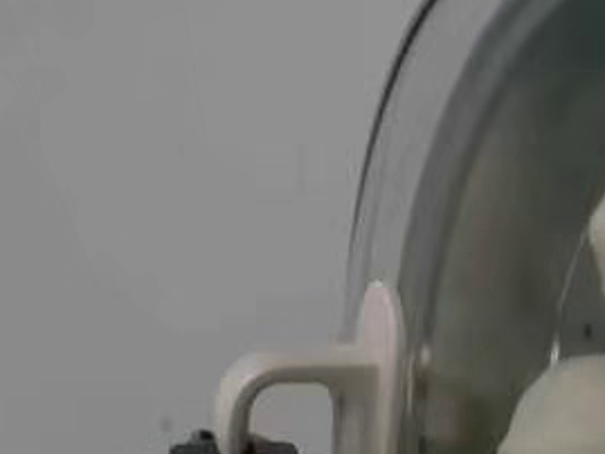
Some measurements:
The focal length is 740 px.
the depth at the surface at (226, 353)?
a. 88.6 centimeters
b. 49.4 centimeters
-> b.
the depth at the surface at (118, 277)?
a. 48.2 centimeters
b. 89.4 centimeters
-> a.
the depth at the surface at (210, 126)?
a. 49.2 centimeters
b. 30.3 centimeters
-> a.
